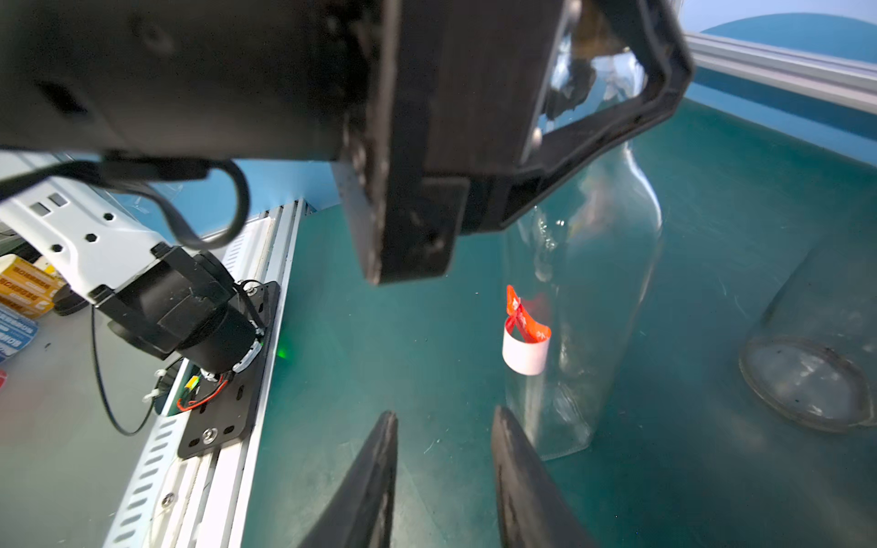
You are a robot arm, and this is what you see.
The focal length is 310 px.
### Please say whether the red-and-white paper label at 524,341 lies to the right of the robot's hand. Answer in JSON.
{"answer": true}

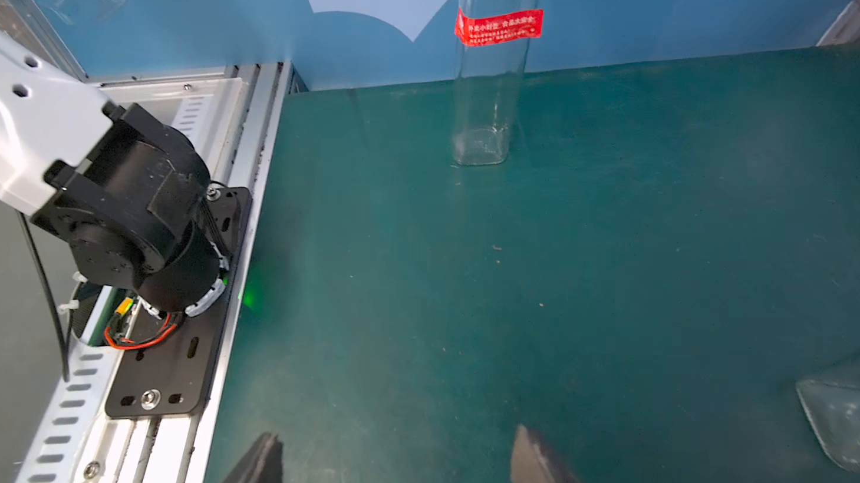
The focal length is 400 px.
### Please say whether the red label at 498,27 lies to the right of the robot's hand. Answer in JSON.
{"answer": true}

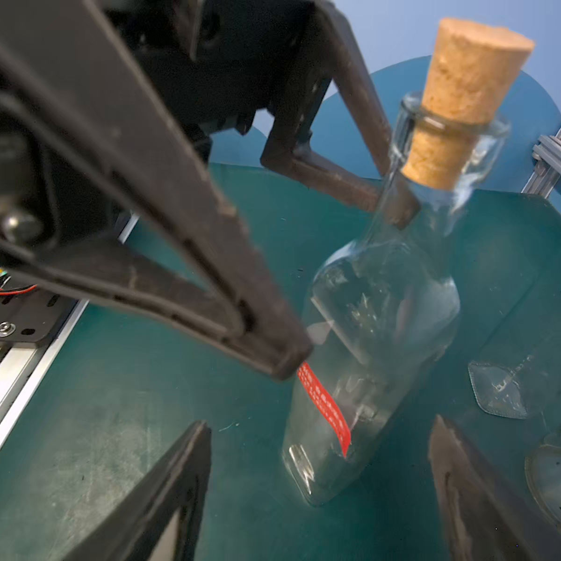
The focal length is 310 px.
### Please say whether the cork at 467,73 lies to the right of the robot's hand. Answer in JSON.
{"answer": true}

